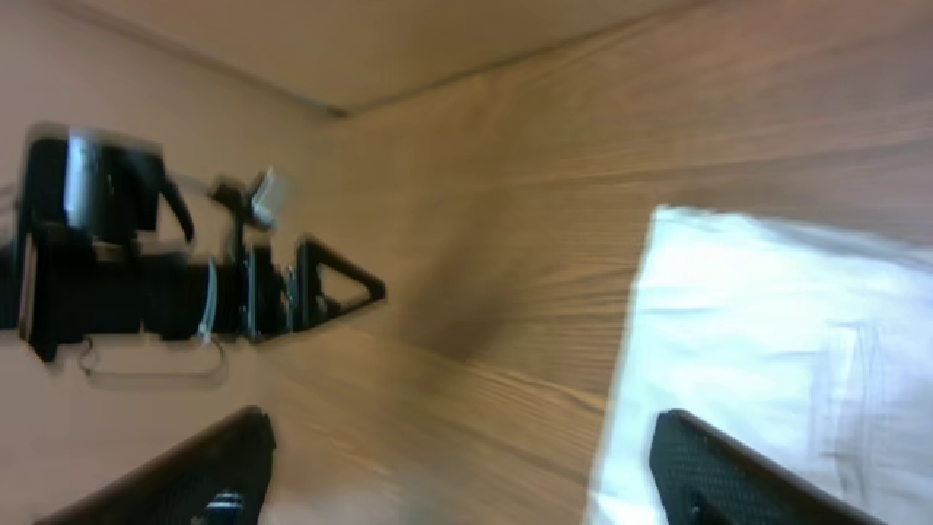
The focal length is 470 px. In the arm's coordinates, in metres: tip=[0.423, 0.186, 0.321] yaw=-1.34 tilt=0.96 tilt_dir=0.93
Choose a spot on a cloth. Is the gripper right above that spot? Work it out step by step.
Cloth: at (779, 343)
Spot straight below the gripper: (775, 399)
Offset right in the image ≈ 0.007 m
Offset up in the image ≈ 0.035 m
Image right, in the arm's axes = (cos(yaw), sin(yaw)) = (cos(-1.34), sin(-1.34)) = (0.229, -0.973)
Image up, in the arm's axes = (-sin(yaw), cos(yaw)) = (0.973, 0.229)
Move = offset right · image right + offset up · image up = 0.007 · (0.229, -0.973) + 0.035 · (0.973, 0.229) = (0.036, 0.001) m
Target = tip + move = (0.423, 0.186) + (0.036, 0.001) = (0.459, 0.187) m
Length of the move = √(0.036² + 0.001²) = 0.036 m
Lined up (within 0.02 m)? 0.036 ≥ 0.02, so no
